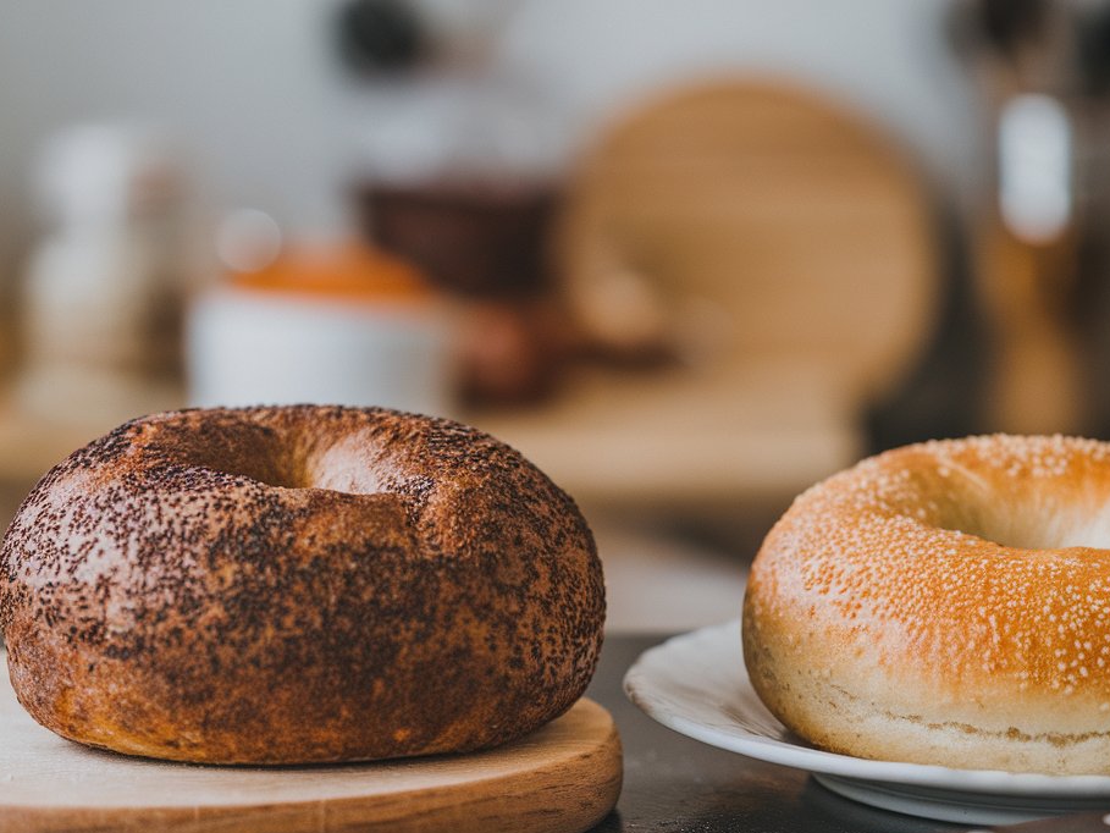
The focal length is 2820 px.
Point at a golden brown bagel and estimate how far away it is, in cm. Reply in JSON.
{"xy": [1056, 613], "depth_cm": 53.5}
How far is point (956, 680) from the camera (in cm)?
53.5
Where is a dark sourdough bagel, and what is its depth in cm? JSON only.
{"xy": [297, 590], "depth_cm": 51.2}
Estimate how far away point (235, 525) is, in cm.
51.8
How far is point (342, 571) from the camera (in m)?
0.52
